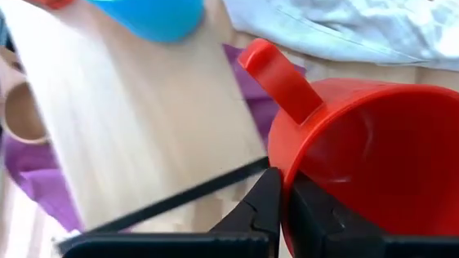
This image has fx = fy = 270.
[request] Which side edge of the image, left or right, would the red mug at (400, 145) reach if pushed sideways along the longest route out?
A) left B) right
[reply] A) left
[request] Seen from the reverse side of a transparent slide of this photo, which side of the red mug is the handle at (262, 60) on: left or right?
A) right B) left
[reply] A) right
[request] After a quarter turn to the left, which edge would the purple cloth at (31, 165) be closer to, the top or bottom?
A) bottom B) top
[reply] A) bottom
[request] Suppose a haze effect is added that grows stronger toward the top of the picture; which of the handle or the red mug looks hazier?
A) the red mug B) the handle
[reply] B) the handle
[request] If your eyes travel up the frame, which of the handle or the red mug is the final one they meet?
A) the handle B) the red mug
[reply] A) the handle
[request] If a photographer sorted just the red mug and the handle into near and far layers, would the handle go in the foreground or the background?
A) the foreground B) the background
[reply] A) the foreground
